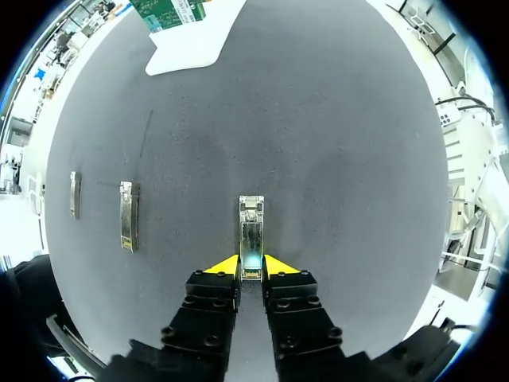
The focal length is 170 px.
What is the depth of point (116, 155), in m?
0.113
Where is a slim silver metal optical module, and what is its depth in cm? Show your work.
Position in the image: (252, 231)
Edges: (239, 237), (262, 237)
Apparent size = 262 - 239 = 23 px
Physical size ≈ 1.5 cm
Depth = focal length × physical size / apparent size = 170 × 1.5 / 23 = 11.1 cm
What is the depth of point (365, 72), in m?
0.108
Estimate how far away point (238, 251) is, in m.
0.107
